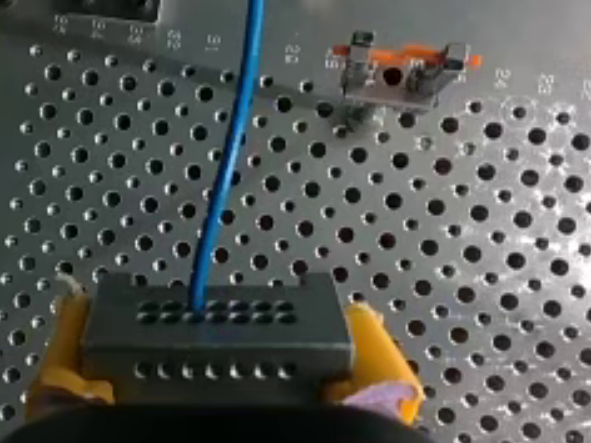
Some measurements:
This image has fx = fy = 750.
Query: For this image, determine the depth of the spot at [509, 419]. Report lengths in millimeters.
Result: about 382 millimeters
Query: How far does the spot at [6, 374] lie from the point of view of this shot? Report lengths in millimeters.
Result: about 384 millimeters
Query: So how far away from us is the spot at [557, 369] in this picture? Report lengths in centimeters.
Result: about 38 centimeters
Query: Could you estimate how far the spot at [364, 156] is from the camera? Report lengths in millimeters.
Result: about 381 millimeters
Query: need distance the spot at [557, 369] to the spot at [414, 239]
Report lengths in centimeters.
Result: about 9 centimeters
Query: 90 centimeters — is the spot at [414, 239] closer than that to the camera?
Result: yes
